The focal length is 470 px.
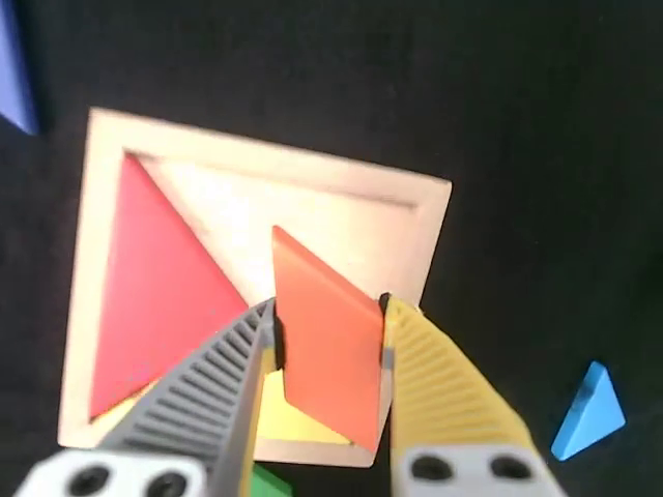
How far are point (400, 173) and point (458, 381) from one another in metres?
0.09

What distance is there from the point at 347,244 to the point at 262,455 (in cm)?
9.0

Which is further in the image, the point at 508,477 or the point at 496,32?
the point at 496,32

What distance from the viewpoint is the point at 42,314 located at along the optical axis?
164mm

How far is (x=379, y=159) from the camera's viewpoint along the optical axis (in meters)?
0.17

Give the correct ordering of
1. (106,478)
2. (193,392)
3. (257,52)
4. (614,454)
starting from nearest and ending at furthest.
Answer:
(106,478) → (193,392) → (257,52) → (614,454)

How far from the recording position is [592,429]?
0.20 meters

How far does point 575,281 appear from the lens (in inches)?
7.59

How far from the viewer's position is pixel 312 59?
0.512 feet

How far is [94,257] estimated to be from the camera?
15.4 cm

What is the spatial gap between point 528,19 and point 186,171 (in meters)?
0.13

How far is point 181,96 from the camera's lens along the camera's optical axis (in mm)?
153

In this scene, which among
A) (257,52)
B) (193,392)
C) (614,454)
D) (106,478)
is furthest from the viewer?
(614,454)

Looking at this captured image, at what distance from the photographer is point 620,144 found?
0.18 metres

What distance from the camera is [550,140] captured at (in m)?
0.18

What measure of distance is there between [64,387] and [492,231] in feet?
0.54

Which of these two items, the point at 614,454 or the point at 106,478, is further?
the point at 614,454

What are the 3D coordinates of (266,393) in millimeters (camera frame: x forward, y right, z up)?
(179, -20, -58)

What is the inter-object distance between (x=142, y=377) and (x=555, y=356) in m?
0.17

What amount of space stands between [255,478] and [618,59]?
20.8 centimetres

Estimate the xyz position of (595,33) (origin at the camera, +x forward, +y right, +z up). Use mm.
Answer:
(168, 98, 74)

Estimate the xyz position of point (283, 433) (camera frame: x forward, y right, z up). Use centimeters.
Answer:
(18.4, -1.4, -7.4)

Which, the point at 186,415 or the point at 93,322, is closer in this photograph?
the point at 186,415
